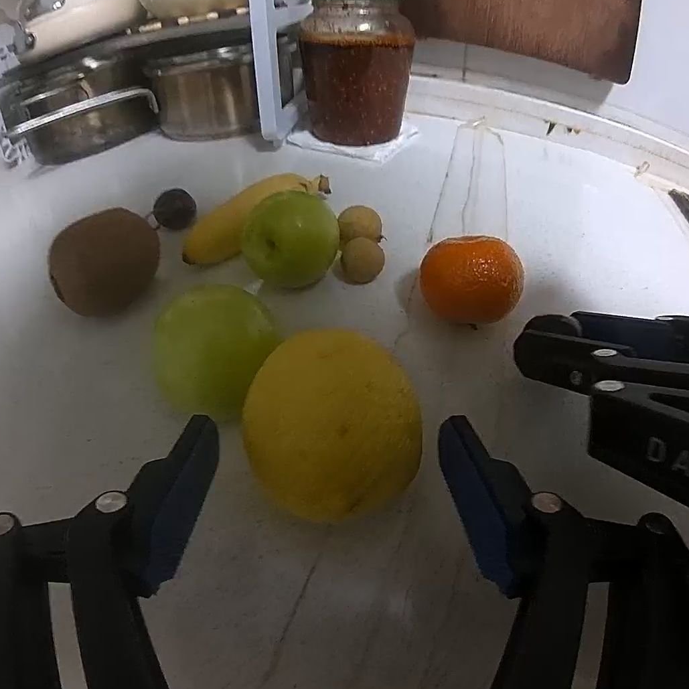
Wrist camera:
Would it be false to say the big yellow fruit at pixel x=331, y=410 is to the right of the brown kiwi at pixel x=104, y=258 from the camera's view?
No.
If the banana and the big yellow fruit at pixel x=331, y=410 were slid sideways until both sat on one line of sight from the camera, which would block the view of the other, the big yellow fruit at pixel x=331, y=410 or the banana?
The big yellow fruit.
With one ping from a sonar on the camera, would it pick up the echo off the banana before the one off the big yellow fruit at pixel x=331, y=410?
No.
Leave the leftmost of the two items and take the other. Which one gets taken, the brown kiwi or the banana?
The banana.
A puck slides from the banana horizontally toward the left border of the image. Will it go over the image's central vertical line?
No.
